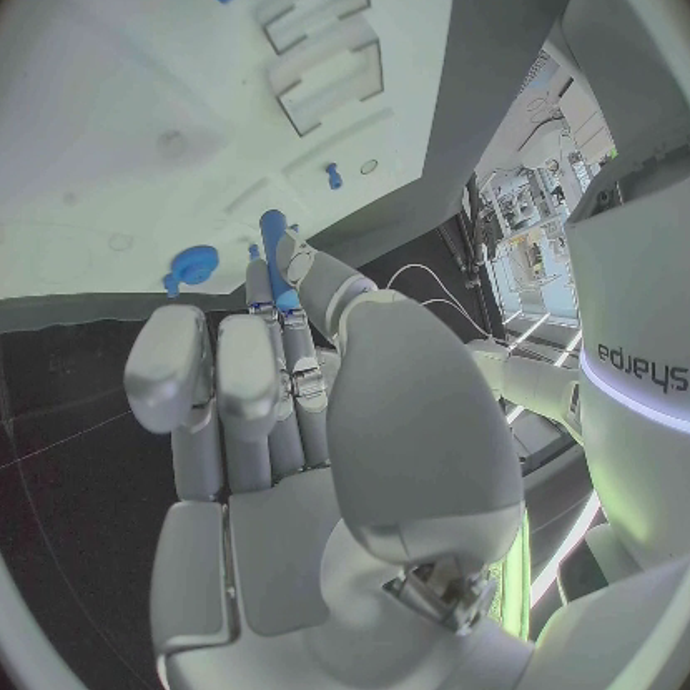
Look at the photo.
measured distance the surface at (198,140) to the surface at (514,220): 395.1 centimeters.
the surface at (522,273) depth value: 267.6 centimeters.
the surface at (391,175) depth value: 26.6 centimeters.
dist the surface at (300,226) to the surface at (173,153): 20.1 centimeters.
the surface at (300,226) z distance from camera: 29.2 centimeters.
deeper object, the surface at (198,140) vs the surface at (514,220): The surface at (514,220).
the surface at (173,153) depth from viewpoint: 10.0 centimeters.
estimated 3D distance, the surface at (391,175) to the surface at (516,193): 376.6 centimeters.
